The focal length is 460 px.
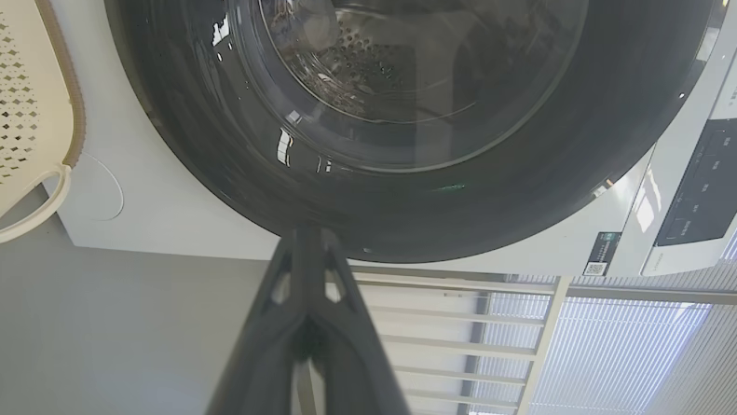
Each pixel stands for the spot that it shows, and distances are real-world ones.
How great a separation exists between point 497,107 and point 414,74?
0.082m

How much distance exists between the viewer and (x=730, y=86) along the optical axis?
382mm

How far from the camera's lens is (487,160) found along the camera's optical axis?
43.3 cm

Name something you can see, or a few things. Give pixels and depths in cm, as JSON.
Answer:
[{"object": "door", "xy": [171, 49], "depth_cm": 36.0}]

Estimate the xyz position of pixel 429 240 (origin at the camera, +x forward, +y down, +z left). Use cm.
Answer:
(45.3, 3.1, -5.9)

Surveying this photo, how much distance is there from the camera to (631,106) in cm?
36.6

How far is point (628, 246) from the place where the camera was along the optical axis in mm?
497

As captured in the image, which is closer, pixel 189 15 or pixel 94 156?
pixel 189 15

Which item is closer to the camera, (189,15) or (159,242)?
(189,15)

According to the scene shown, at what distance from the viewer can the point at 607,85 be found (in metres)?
0.369

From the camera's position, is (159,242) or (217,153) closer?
(217,153)

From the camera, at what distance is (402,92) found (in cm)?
44.2

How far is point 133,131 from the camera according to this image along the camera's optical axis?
1.500 ft

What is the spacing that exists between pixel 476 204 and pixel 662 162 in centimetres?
16.8

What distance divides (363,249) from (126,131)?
28.1 centimetres

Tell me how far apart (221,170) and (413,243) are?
0.198 meters

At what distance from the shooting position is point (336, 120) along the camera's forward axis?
462mm

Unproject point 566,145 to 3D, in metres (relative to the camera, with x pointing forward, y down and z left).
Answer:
(0.400, -0.053, -0.168)
